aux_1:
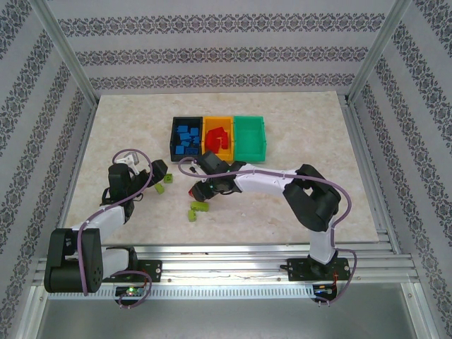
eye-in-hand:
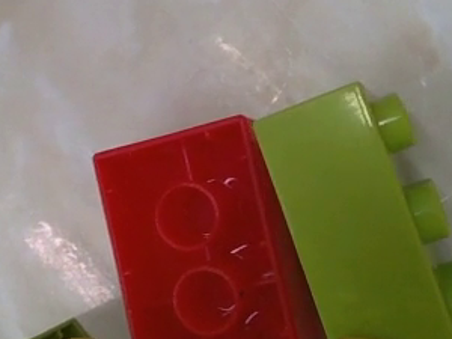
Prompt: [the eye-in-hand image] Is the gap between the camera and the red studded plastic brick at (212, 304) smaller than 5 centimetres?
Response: no

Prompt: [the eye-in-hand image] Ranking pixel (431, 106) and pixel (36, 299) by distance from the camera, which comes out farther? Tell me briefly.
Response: Pixel (36, 299), it's more distant.

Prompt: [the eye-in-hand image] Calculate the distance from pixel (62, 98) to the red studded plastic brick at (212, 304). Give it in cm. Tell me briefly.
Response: My estimate is 6.5 centimetres.

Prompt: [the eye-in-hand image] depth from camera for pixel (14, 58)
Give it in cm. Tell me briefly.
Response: Somewhere near 14.7 centimetres.

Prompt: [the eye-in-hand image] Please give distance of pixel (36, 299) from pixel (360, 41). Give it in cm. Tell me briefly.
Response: roughly 9.7 centimetres

